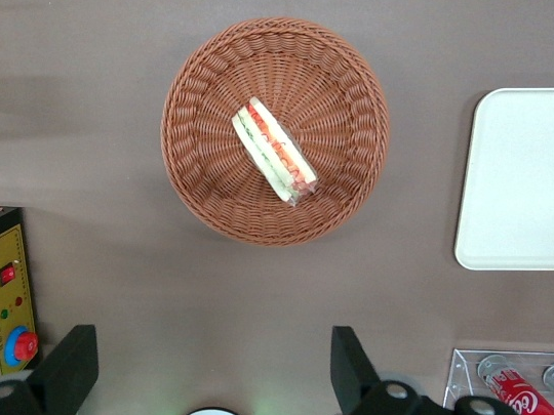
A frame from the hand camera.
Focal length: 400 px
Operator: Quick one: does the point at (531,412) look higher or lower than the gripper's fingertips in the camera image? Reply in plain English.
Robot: The point at (531,412) is lower in the camera image.
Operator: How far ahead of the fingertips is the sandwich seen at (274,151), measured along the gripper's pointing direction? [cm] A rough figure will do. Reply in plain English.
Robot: The sandwich seen at (274,151) lies ahead of the gripper tips, along the gripper axis, by 33 cm.
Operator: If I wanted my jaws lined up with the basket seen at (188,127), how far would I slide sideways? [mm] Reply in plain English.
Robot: The horizontal offset in the image from the tool tip to the basket seen at (188,127) is 66 mm to the left.
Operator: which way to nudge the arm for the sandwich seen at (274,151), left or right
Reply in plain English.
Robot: To grasp the sandwich seen at (274,151), the jaws have to slide right.
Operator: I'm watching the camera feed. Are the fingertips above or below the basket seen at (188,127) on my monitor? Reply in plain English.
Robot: In the photo, the fingertips are below the basket seen at (188,127).
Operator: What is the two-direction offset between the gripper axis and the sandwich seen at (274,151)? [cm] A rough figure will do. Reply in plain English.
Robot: The sideways and vertical offset from the gripper's axis to the sandwich seen at (274,151) is 5 cm to the right and 6 cm up.
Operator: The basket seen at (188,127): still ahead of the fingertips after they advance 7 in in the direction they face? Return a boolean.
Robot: True
